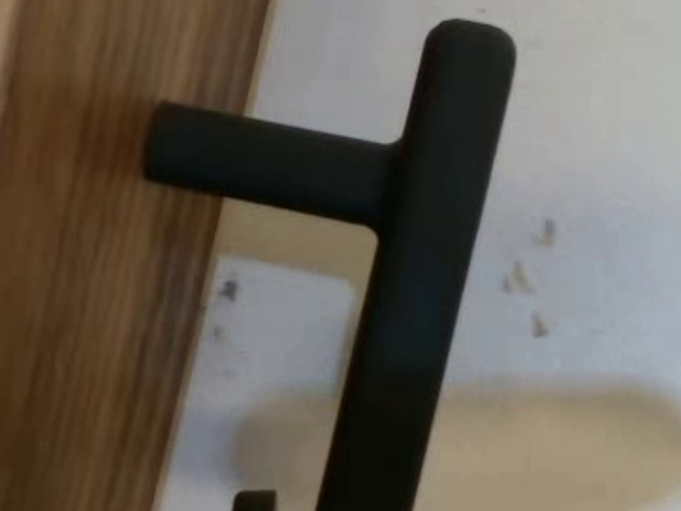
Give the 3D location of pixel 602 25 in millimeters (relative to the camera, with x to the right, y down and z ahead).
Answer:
(56, -49, 248)

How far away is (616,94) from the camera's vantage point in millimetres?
246

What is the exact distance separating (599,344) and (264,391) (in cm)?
7.3

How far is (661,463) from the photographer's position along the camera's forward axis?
0.235m

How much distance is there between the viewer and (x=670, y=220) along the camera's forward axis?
0.241 meters

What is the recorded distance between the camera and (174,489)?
252 mm

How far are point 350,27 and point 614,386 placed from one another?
98 mm

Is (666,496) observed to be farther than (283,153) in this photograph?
Yes

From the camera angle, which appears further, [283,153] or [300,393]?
[300,393]

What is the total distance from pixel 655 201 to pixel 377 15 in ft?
0.240

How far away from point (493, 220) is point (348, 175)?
0.266 ft

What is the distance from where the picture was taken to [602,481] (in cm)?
23.7

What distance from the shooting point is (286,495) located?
0.811 feet

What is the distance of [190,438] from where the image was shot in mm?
253

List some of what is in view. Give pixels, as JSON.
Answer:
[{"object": "handle", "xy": [405, 342]}]

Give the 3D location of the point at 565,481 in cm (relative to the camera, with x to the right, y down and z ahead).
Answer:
(4.7, 4.8, 23.8)

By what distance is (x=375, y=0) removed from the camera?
25.7 cm
